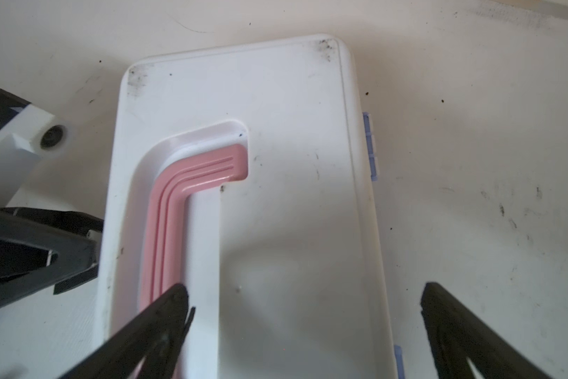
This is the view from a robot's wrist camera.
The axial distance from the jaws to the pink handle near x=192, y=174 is 1.9in.
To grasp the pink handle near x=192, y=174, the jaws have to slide left.
